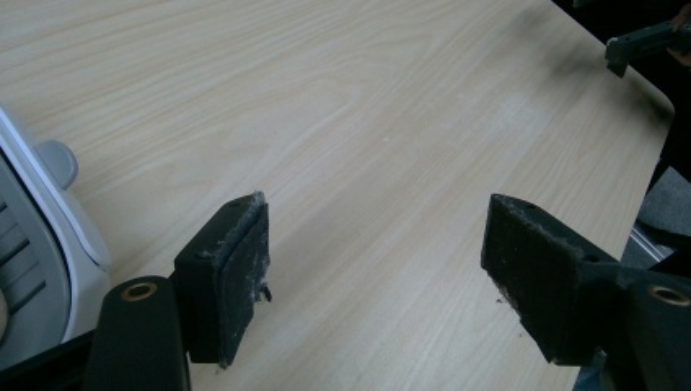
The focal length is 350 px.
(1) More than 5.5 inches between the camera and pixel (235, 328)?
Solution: No
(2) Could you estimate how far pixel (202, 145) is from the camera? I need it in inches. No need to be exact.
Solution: 8 inches
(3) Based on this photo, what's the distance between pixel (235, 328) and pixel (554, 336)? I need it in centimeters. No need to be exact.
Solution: 7 centimeters
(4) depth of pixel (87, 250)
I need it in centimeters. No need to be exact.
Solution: 12 centimeters
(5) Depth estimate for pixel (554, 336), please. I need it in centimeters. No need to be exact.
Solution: 7 centimeters
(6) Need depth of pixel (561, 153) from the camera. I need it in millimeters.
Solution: 306 millimeters
